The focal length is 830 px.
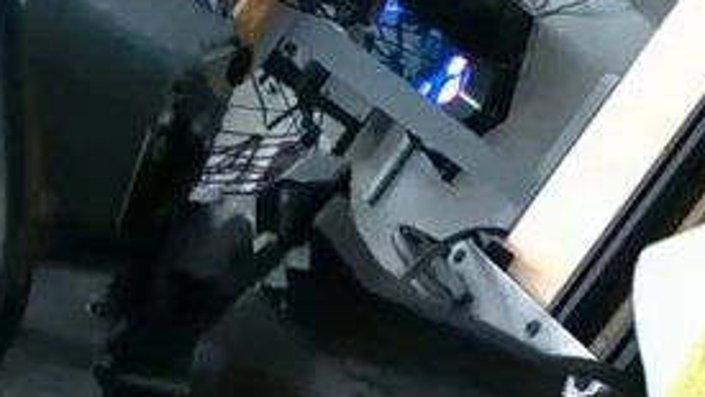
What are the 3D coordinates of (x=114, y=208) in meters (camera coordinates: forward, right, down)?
(0.193, -0.051, 0.003)

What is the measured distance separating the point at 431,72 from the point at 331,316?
6.169ft

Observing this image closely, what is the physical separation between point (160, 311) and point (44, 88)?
2.12 inches

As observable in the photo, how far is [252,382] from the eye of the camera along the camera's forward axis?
0.551ft

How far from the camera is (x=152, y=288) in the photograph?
7.97 inches

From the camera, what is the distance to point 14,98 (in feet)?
0.600

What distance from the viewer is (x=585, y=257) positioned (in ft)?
1.228

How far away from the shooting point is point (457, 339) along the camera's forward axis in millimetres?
217

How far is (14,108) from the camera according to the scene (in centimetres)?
18.3

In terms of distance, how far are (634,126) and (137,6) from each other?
302mm

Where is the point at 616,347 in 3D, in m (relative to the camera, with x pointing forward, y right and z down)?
(0.331, 0.110, 0.062)

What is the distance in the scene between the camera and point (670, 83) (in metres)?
0.422

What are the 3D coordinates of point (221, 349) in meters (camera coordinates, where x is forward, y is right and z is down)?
(0.168, -0.025, 0.030)

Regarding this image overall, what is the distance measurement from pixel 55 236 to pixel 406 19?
1.893 meters

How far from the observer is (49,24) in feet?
0.605

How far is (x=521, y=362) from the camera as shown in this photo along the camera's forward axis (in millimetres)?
215

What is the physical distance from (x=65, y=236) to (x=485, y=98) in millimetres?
1818
